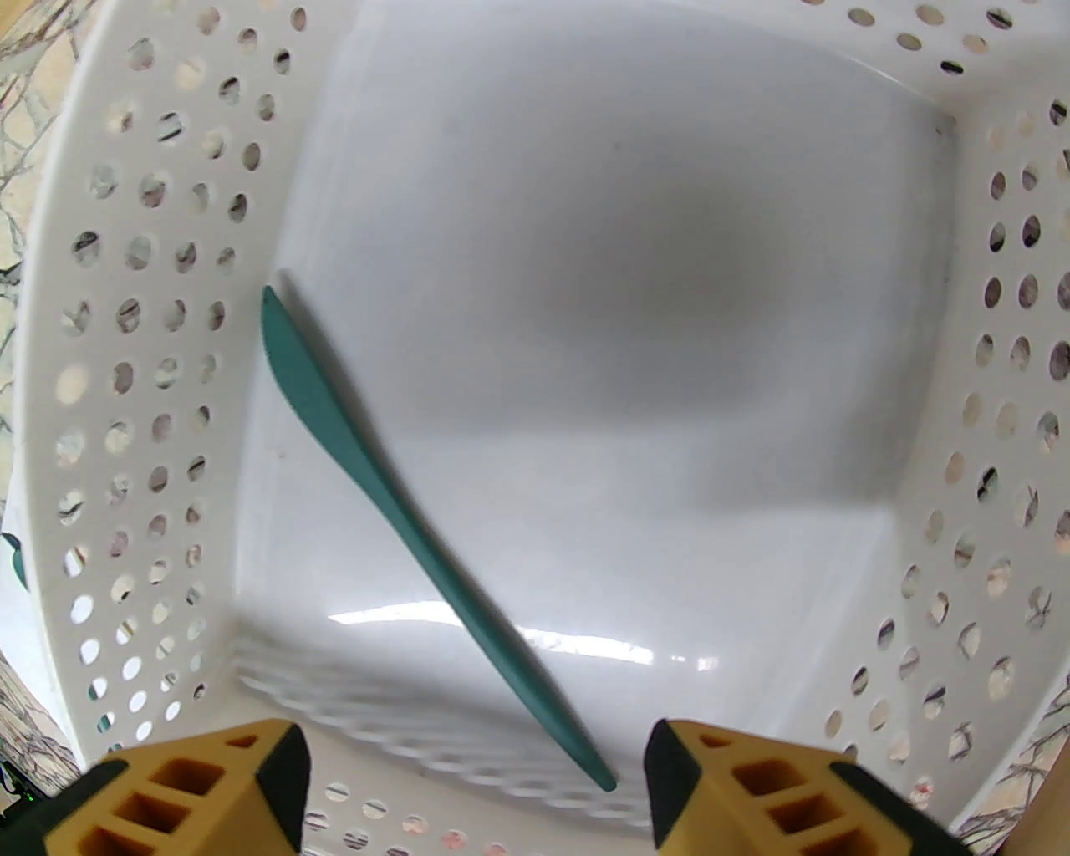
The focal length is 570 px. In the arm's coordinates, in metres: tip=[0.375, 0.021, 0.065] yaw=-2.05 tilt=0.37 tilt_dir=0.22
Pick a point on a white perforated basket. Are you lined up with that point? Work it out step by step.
White perforated basket: at (141, 333)
Going straight down, the gripper lands at: (547, 572)
Gap right in the image ≈ -0.085 m
Gap up in the image ≈ 0.068 m
Image right, in the arm's axes = (cos(yaw), sin(yaw)) = (cos(-2.05), sin(-2.05)) = (-0.461, -0.887)
Image up, in the arm's axes = (-sin(yaw), cos(yaw)) = (0.887, -0.461)
Move = gap right × image right + gap up × image up = -0.085 × (-0.461, -0.887) + 0.068 × (0.887, -0.461) = (0.100, 0.044) m
Target = tip + move = (0.375, 0.021) + (0.100, 0.044) = (0.475, 0.065) m
Length of the move = √(0.100² + 0.044²) = 0.109 m
Lined up (within 0.02 m)? 0.109 ≥ 0.02, so no
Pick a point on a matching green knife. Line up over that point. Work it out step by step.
Matching green knife: at (400, 519)
Going straight down, the gripper lands at: (547, 572)
Gap right in the image ≈ -0.040 m
Gap up in the image ≈ 0.013 m
Image right, in the arm's axes = (cos(yaw), sin(yaw)) = (cos(-2.05), sin(-2.05)) = (-0.461, -0.887)
Image up, in the arm's axes = (-sin(yaw), cos(yaw)) = (0.887, -0.461)
Move = gap right × image right + gap up × image up = -0.040 × (-0.461, -0.887) + 0.013 × (0.887, -0.461) = (0.030, 0.029) m
Target = tip + move = (0.375, 0.021) + (0.030, 0.029) = (0.405, 0.050) m
Length of the move = √(0.030² + 0.029²) = 0.042 m
Lined up already (within 0.02 m)? 0.042 ≥ 0.02, so no
